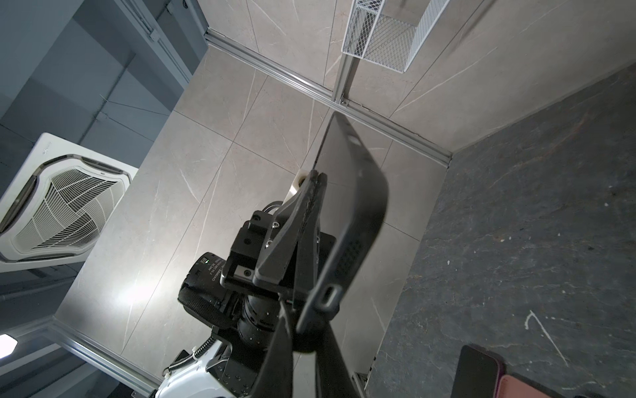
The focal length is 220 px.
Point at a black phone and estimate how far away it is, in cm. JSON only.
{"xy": [480, 369], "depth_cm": 33.4}
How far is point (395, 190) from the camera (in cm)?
76.9
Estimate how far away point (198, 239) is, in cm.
73.8
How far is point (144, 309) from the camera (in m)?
0.710
